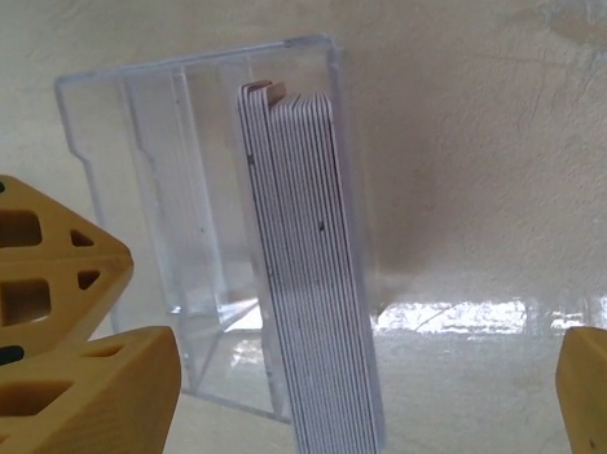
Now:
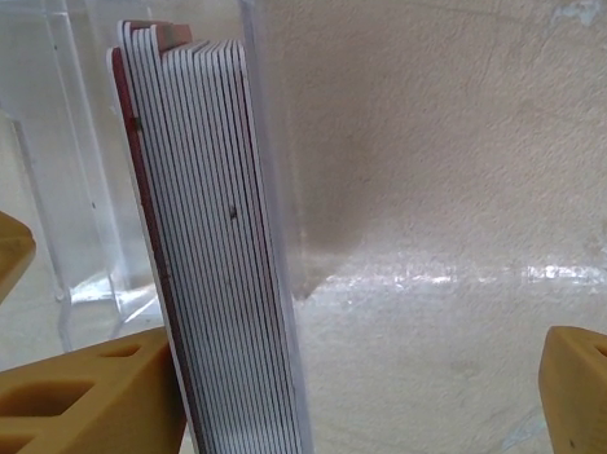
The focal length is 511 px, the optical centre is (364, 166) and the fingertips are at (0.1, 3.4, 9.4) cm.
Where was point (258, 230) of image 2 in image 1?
[341, 240]
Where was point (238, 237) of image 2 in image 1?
[325, 245]
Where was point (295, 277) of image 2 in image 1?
[370, 295]
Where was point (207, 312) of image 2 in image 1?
[300, 305]
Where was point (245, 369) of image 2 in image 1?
[329, 354]
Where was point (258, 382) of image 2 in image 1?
[340, 366]
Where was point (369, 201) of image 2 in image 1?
[434, 227]
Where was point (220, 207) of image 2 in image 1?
[311, 222]
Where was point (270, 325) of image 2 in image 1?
[350, 318]
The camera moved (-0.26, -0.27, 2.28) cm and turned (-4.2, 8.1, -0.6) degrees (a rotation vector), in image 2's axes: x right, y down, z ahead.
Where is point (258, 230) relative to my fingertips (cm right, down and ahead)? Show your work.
Same point in image 1: (341, 240)
Lens distortion: small
Without the rotation = (341, 240) rotated by (4.2, -8.1, 0.6) degrees = (268, 202)
Parallax in y = 202 - 230 = -28 px
Pixels from centre = 202 - 166 = 36 px
Depth = (focal length * move down - pixels from centre * move ahead) / parallax = (511 * (-0.27) - 36 * 2.28) / (-28) = (-137.97 - 82.08) / (-28) = -220.05 / (-28) = 7.9 cm
Right of the camera = (x - centre x) * depth / focal length = (258 - 364) * 7.9 / 511 = -1.6 cm
Down from the camera = (y - centre y) * depth / focal length = (230 - 166) * 7.9 / 511 = 1.0 cm
From the fingertips = (right, down, depth) - fingertips = (-1.6, 1.0, 7.9) - (0.1, 3.4, 9.4) = (-1.7, -2.4, -1.5) cm
Between the fingers? no
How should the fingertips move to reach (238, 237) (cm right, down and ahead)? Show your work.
Same point in image 1: (325, 245)
Lens distortion: small
Without the rotation = (325, 245) rotated by (4.2, -8.1, 0.6) degrees = (251, 207)
Parallax in y = 207 - 237 = -30 px
Pixels from centre = 207 - 166 = 41 px
Depth = (focal length * move down - pixels from centre * move ahead) / parallax = (511 * (-0.27) - 41 * 2.28) / (-30) = (-137.97 - 93.48) / (-30) = -231.45 / (-30) = 7.7 cm
Right of the camera = (x - centre x) * depth / focal length = (238 - 364) * 7.7 / 511 = -1.9 cm
Down from the camera = (y - centre y) * depth / focal length = (237 - 166) * 7.7 / 511 = 1.1 cm
From the fingertips = (right, down, depth) - fingertips = (-1.9, 1.1, 7.7) - (0.1, 3.4, 9.4) = (-2.0, -2.3, -1.7) cm
Between the fingers? no
